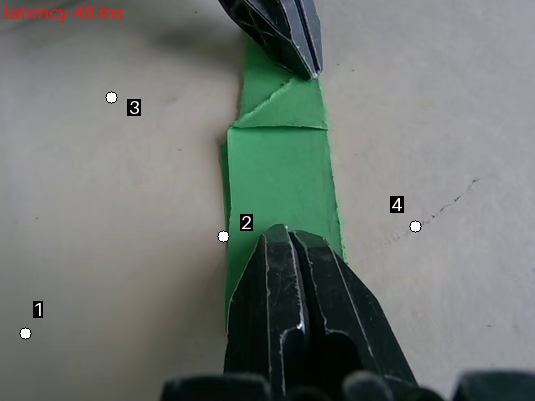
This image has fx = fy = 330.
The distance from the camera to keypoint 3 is 13.9cm.
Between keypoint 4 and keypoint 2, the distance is 6.3cm.
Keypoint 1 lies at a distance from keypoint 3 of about 9.4cm.
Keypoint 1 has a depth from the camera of 10.0cm.
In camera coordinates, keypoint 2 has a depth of 11.0cm.
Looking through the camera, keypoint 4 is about 10.6cm away.
